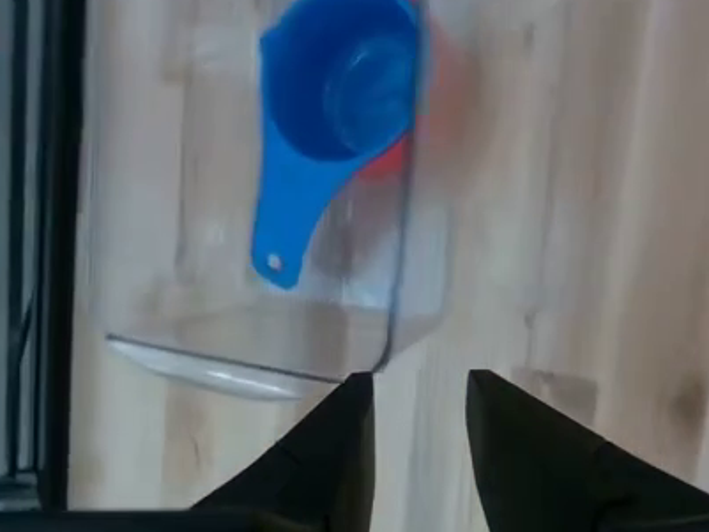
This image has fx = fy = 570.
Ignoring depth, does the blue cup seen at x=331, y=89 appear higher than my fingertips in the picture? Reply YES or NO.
YES
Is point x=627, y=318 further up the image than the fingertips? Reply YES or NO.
YES
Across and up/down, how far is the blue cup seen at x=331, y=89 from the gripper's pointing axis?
left: 0.027 m, up: 0.056 m
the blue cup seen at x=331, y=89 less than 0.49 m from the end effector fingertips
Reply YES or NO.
YES
